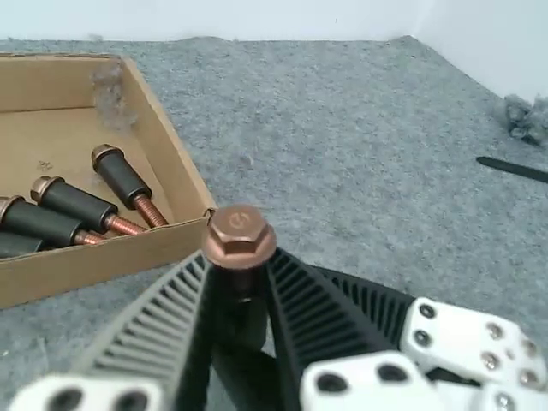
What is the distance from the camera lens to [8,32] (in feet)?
1.065

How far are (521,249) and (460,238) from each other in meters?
0.054

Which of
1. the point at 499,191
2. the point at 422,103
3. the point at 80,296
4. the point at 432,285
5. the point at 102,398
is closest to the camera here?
the point at 102,398

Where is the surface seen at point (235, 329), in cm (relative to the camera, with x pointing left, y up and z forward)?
(1.2, -3.8, 12.0)

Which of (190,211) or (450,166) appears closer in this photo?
(190,211)

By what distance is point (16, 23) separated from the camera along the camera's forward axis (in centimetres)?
32.3

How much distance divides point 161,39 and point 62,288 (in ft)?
1.004

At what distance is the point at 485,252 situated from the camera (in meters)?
0.286

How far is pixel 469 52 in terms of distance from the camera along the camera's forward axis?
541 mm

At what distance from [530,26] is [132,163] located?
0.502 meters

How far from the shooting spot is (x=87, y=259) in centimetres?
17.4

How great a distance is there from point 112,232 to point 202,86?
0.198 metres

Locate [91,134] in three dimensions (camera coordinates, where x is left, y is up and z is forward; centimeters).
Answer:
(12.4, 5.0, 26.4)

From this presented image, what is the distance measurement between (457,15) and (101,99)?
50.8 centimetres

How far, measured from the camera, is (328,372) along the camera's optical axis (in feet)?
0.237

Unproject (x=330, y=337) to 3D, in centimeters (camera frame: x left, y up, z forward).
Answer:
(-1.3, -2.9, 8.5)

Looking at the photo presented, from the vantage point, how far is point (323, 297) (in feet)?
0.314

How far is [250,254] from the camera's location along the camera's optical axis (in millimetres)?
111

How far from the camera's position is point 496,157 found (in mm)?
399

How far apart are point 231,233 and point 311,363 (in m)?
0.043

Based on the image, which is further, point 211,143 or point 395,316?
point 211,143

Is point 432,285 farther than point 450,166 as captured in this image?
No

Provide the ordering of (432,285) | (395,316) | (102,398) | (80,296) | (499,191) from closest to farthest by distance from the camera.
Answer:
1. (102,398)
2. (395,316)
3. (80,296)
4. (432,285)
5. (499,191)
